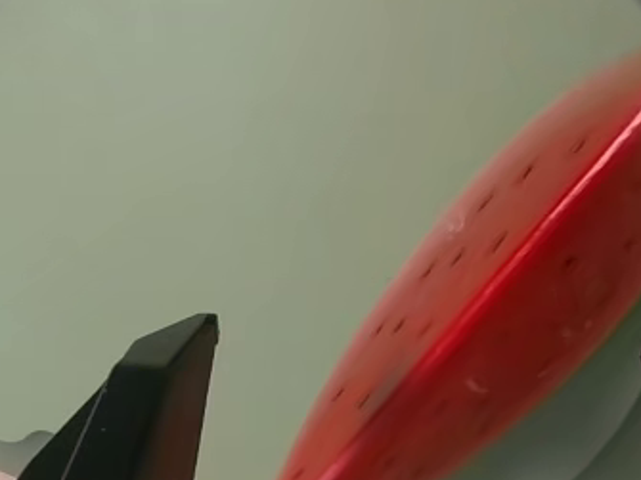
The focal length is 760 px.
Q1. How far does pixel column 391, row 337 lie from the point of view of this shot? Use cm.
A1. 16 cm

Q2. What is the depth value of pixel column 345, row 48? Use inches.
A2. 8 in

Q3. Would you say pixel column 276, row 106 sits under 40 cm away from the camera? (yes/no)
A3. Yes

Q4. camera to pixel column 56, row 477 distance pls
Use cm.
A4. 8 cm

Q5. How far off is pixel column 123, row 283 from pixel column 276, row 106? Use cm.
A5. 8 cm

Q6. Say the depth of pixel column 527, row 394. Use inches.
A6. 6 in

